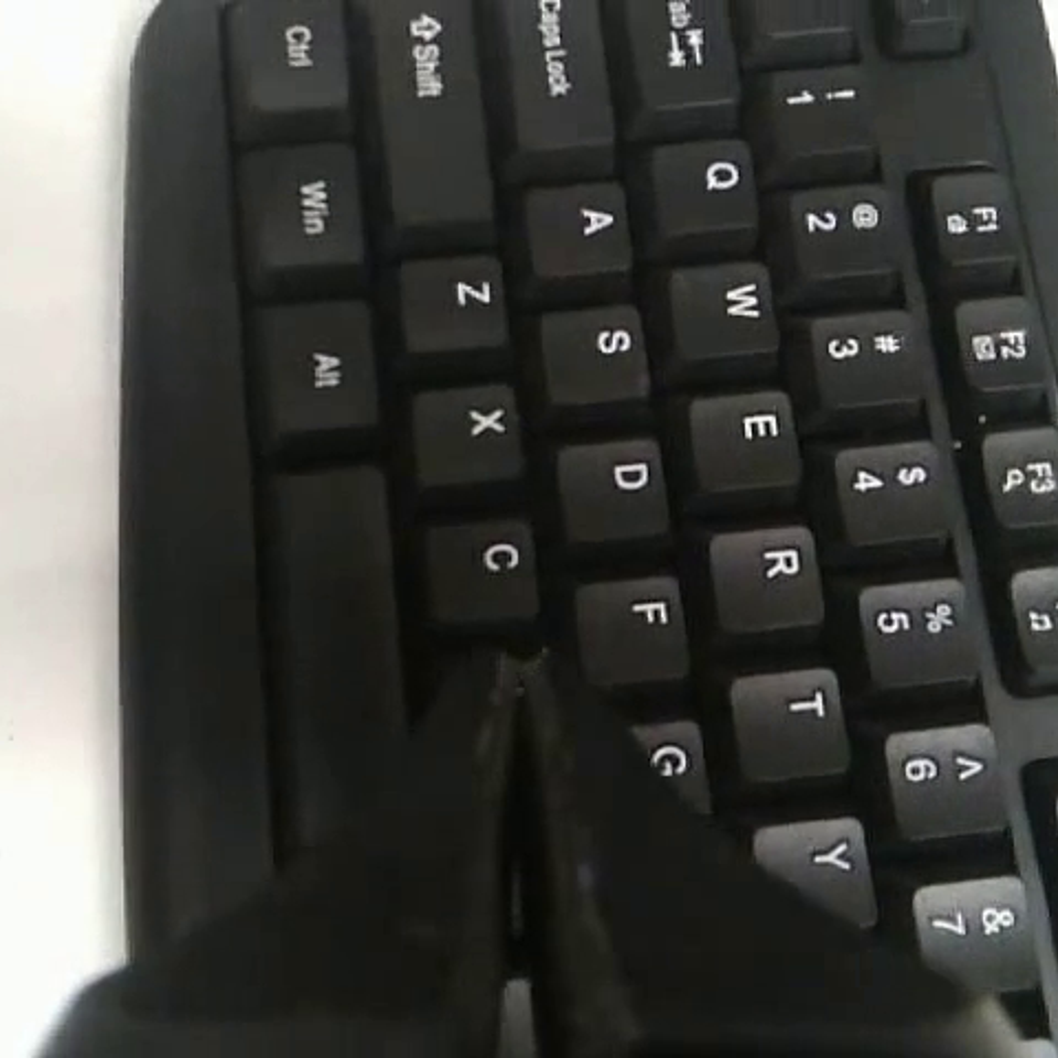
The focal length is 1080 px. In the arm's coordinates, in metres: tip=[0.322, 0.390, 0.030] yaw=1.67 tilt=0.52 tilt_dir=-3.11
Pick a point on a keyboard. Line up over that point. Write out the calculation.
Keyboard: pixel (651, 340)
Where the gripper would land: (506, 769)
Offset right in the picture ≈ 0.020 m
Offset up in the picture ≈ 0.059 m
Picture right, in the arm's axes = (cos(yaw), sin(yaw)) = (cos(1.67), sin(1.67)) = (-0.099, 0.995)
Picture up, in the arm's axes = (-sin(yaw), cos(yaw)) = (-0.995, -0.099)
Move = offset right × picture right + offset up × picture up = 0.020 × (-0.099, 0.995) + 0.059 × (-0.995, -0.099) = (-0.061, 0.014) m
Goal = tip + move = (0.322, 0.390) + (-0.061, 0.014) = (0.261, 0.404) m
Distance to move = √((-0.061)² + 0.014²) = 0.063 m
Already lined up (within 0.02 m)? 0.063 ≥ 0.02, so no
